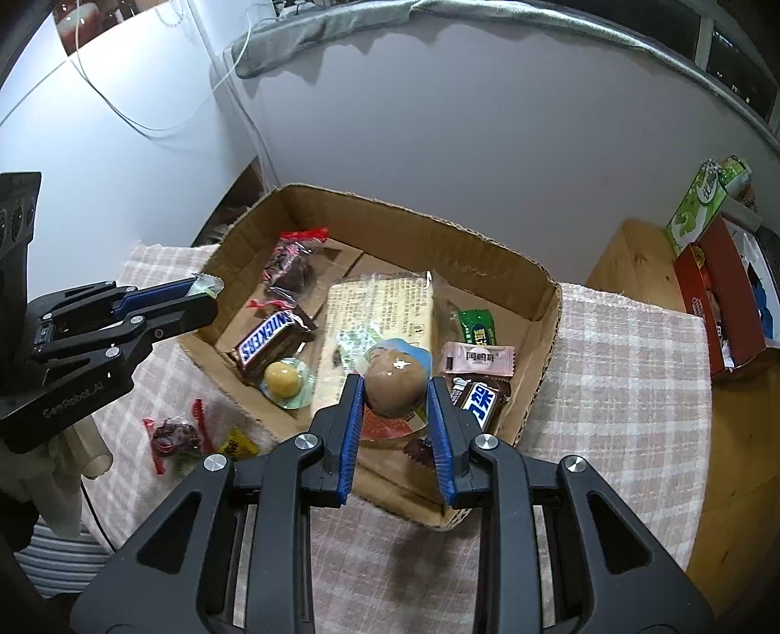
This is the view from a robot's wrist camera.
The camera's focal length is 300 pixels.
1. For my lab report, what is the width of the green packet?
0.024m
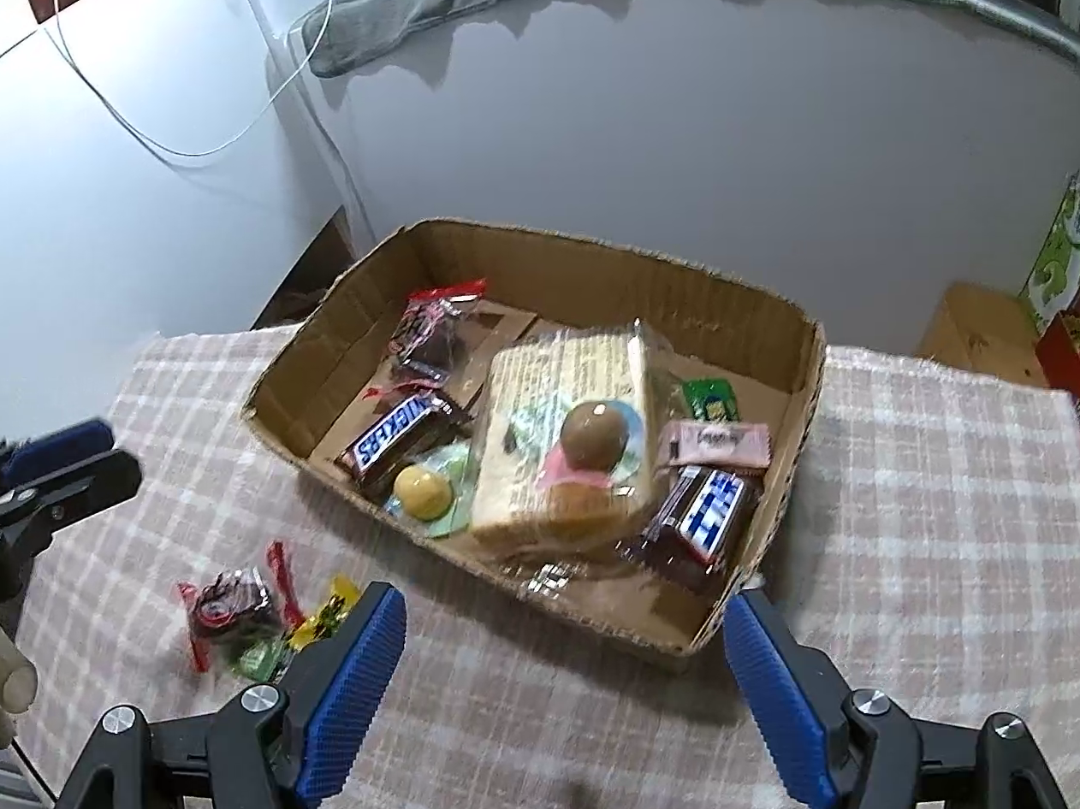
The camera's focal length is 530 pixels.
2. For my lab report, what is the width of the brown egg seen at (592, 430)?
0.026m
